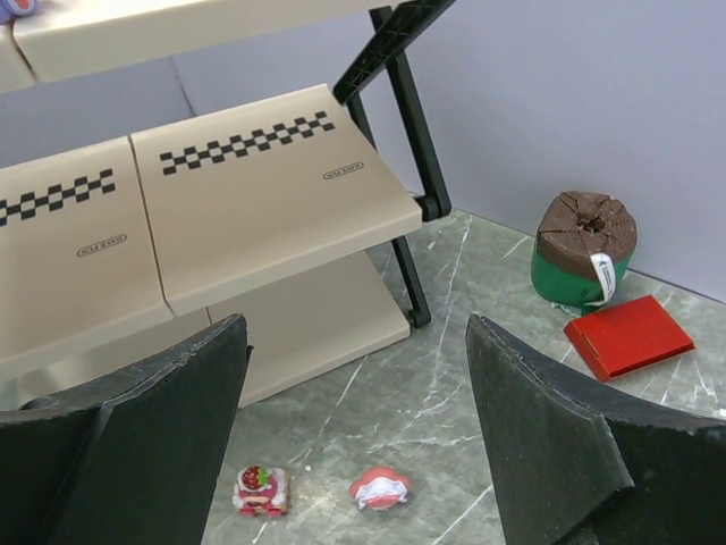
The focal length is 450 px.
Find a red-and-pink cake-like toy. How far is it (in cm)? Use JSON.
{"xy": [262, 489], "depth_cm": 42.7}
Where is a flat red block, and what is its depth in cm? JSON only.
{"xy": [630, 334], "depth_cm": 55.7}
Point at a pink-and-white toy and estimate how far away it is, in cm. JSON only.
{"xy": [380, 489], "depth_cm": 42.4}
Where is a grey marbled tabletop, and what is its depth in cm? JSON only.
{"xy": [437, 392], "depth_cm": 54.2}
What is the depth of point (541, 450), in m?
0.082
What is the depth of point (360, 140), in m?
0.474
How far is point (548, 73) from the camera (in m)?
0.518
